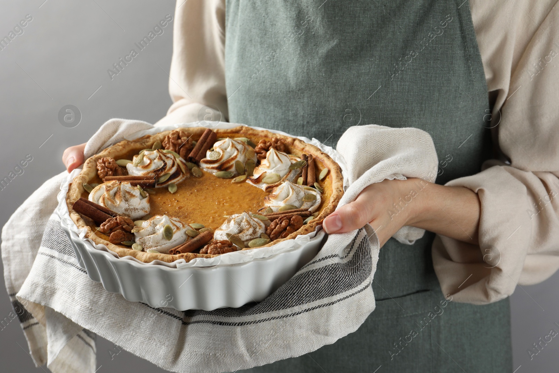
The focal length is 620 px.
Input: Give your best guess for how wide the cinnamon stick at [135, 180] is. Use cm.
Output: 1.0 centimetres
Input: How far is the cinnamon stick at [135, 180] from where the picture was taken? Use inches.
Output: 25.0 inches
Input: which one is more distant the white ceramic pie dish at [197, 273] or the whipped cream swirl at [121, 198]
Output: the whipped cream swirl
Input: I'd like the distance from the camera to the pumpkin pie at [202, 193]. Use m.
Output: 0.643 metres
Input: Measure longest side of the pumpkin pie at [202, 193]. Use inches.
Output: 10.8 inches
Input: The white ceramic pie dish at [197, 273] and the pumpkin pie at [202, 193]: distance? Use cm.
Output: 14.4 centimetres
